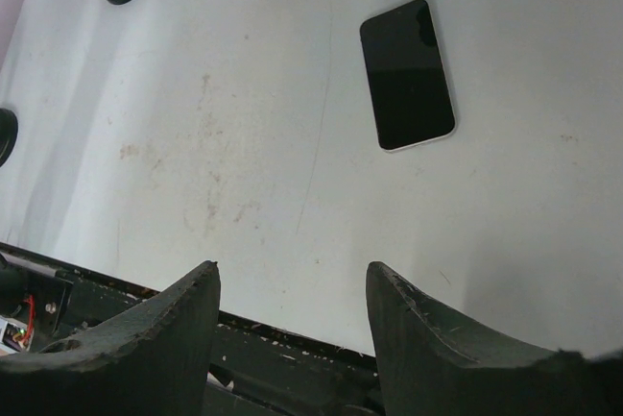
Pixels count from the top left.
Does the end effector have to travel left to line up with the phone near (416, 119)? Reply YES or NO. NO.
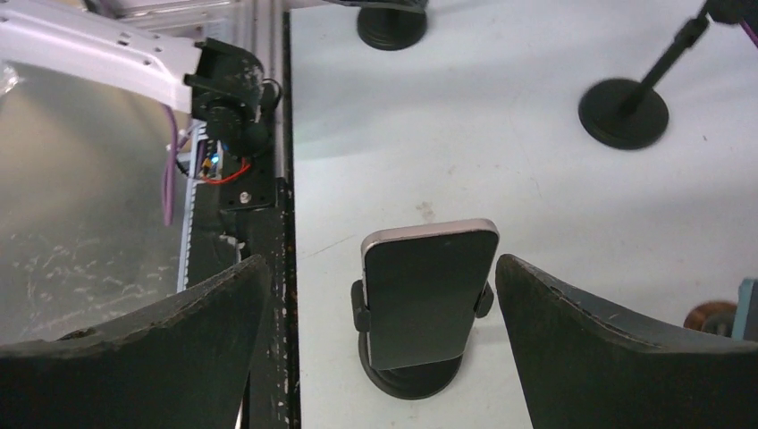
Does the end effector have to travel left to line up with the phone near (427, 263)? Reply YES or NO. NO.
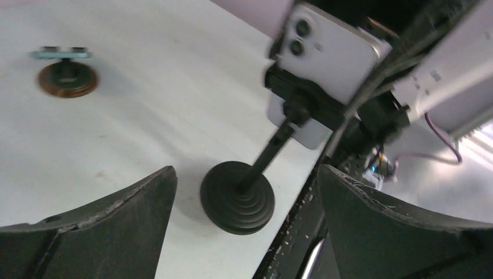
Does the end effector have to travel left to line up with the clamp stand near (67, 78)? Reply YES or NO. YES.
